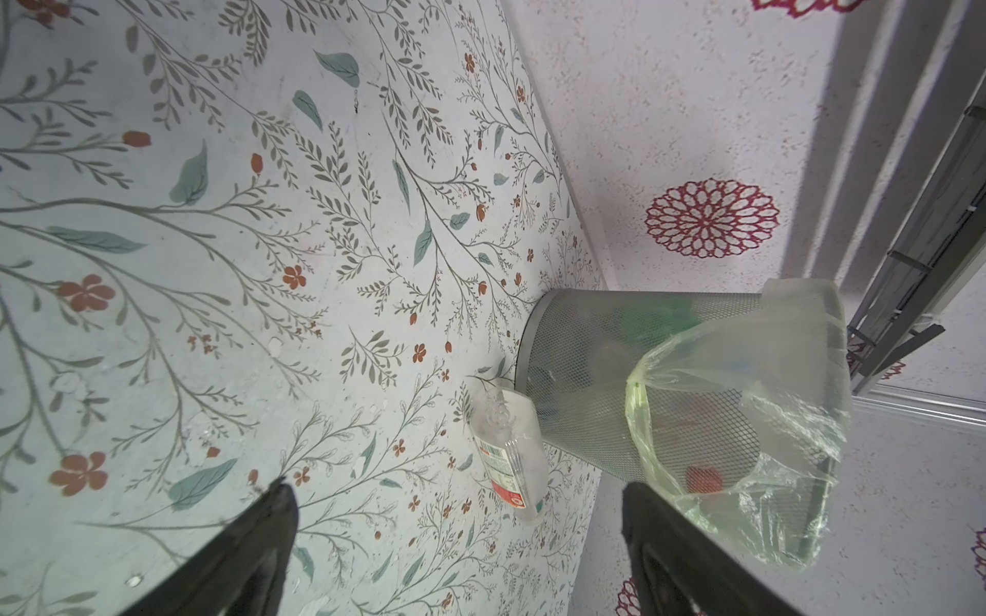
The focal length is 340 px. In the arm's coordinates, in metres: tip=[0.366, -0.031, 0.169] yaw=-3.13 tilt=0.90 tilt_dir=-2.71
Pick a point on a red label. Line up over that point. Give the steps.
Red label: at (509, 458)
Where the gripper would land: (241, 371)
Offset right in the picture ≈ 0.212 m
Offset up in the picture ≈ -0.125 m
Picture right, in the arm's axes = (cos(yaw), sin(yaw)) = (cos(-3.13), sin(-3.13)) = (-1.000, -0.012)
Picture up, in the arm's axes = (-sin(yaw), cos(yaw)) = (0.012, -1.000)
Move = offset right × picture right + offset up × picture up = 0.212 × (-1.000, -0.012) + (-0.125) × (0.012, -1.000) = (-0.213, 0.122) m
Target = tip + move = (0.366, -0.031) + (-0.213, 0.122) = (0.153, 0.091) m
Distance to move = √((-0.213)² + 0.122²) = 0.245 m
Lined up before moving (within 0.02 m)? 0.245 ≥ 0.02, so no
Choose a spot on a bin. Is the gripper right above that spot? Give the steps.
Bin: at (586, 363)
Where the gripper would land: (241, 371)
Offset right in the picture ≈ 0.318 m
Offset up in the picture ≈ -0.052 m (as if seen from straight overhead; perspective puts the point's pixel above the landing spot)
Picture right, in the arm's axes = (cos(yaw), sin(yaw)) = (cos(-3.13), sin(-3.13)) = (-1.000, -0.012)
Picture up, in the arm's axes = (-sin(yaw), cos(yaw)) = (0.012, -1.000)
Move = offset right × picture right + offset up × picture up = 0.318 × (-1.000, -0.012) + (-0.052) × (0.012, -1.000) = (-0.319, 0.048) m
Target = tip + move = (0.366, -0.031) + (-0.319, 0.048) = (0.047, 0.017) m
Distance to move = √((-0.319)² + 0.048²) = 0.323 m
Lined up (within 0.02 m)? 0.323 ≥ 0.02, so no
